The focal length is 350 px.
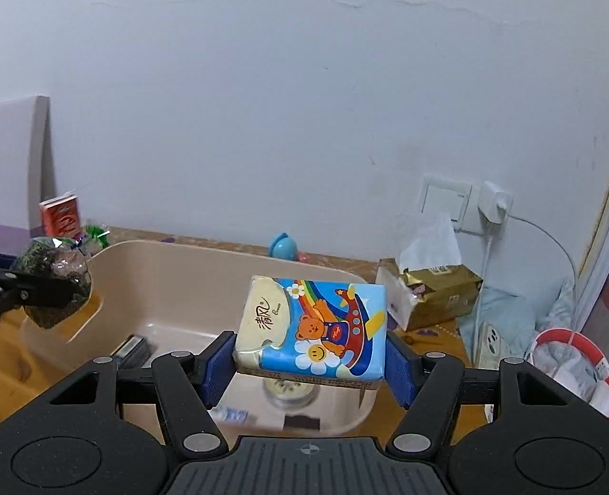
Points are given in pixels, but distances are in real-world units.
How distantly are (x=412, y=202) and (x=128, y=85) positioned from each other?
0.561 meters

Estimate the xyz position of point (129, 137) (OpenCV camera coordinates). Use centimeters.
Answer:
(-33.5, -21.2, 60.0)

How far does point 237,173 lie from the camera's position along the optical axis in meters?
0.606

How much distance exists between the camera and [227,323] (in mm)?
405

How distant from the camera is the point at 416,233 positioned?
0.506 metres

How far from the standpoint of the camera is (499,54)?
0.448 metres

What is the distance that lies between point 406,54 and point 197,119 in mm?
364

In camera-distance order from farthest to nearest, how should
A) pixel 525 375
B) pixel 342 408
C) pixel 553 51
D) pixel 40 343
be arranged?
pixel 553 51 → pixel 342 408 → pixel 40 343 → pixel 525 375

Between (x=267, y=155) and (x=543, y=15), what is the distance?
54.8 cm

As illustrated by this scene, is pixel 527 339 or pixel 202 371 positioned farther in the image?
pixel 527 339

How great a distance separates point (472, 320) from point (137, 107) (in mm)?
699

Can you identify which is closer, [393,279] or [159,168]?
[393,279]

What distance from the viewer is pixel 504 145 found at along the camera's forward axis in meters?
0.514

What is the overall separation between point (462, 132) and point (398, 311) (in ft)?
1.013

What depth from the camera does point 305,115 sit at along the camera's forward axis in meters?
0.547

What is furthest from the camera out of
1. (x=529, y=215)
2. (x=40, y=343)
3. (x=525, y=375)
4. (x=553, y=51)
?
(x=529, y=215)

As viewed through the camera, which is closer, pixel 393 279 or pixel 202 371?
pixel 202 371

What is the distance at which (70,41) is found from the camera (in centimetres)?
51.8

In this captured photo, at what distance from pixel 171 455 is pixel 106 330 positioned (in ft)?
1.200

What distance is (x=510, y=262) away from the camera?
602 millimetres

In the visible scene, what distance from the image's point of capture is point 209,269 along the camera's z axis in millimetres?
380

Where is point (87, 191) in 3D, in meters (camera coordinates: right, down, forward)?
(-0.473, -0.124, 0.665)

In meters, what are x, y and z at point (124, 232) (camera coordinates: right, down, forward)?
(-0.362, -0.033, 0.652)
